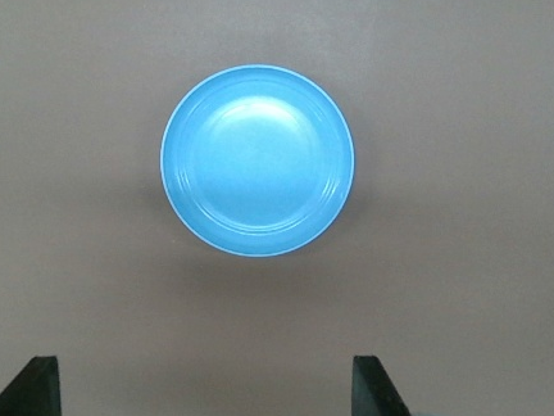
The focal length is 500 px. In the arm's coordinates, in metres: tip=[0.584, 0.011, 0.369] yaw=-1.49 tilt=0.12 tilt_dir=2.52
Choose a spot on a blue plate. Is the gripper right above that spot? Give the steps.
Blue plate: at (255, 150)
Going straight down, the gripper lands at: (257, 173)
Gap right in the picture ≈ -0.001 m
Gap up in the picture ≈ 0.024 m
Picture right, in the arm's axes = (cos(yaw), sin(yaw)) = (cos(-1.49), sin(-1.49)) = (0.081, -0.997)
Picture up, in the arm's axes = (-sin(yaw), cos(yaw)) = (0.997, 0.081)
Move = gap right × picture right + gap up × picture up = -0.001 × (0.081, -0.997) + 0.024 × (0.997, 0.081) = (0.024, 0.003) m
Goal = tip + move = (0.584, 0.011) + (0.024, 0.003) = (0.608, 0.014) m
Length of the move = √(0.024² + 0.003²) = 0.024 m
Lined up (within 0.02 m)? 0.024 ≥ 0.02, so no
